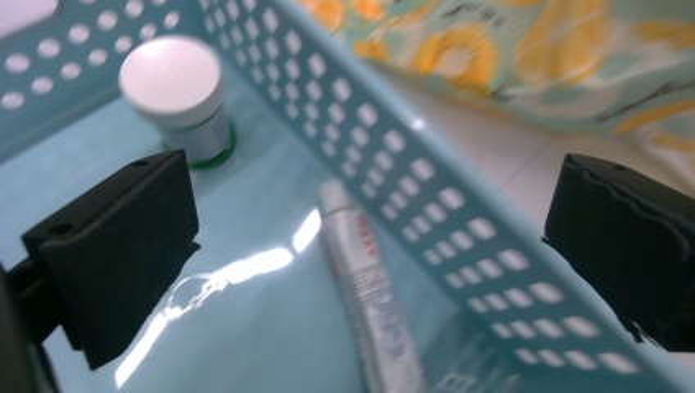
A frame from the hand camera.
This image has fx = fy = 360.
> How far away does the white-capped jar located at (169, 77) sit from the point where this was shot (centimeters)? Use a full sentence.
The estimated depth of the white-capped jar located at (169, 77) from the camera is 15.0 centimeters.
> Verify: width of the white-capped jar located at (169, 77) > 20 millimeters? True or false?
True
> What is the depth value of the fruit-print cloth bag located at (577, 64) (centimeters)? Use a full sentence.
From the lens, the fruit-print cloth bag located at (577, 64) is about 16.3 centimeters away.
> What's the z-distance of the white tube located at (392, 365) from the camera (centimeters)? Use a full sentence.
Along the camera's viewing axis, the white tube located at (392, 365) is 15.5 centimeters out.
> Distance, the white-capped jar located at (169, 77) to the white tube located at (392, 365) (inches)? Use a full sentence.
In the real scene, the white-capped jar located at (169, 77) and the white tube located at (392, 365) are separated by 6.2 inches, point to point.
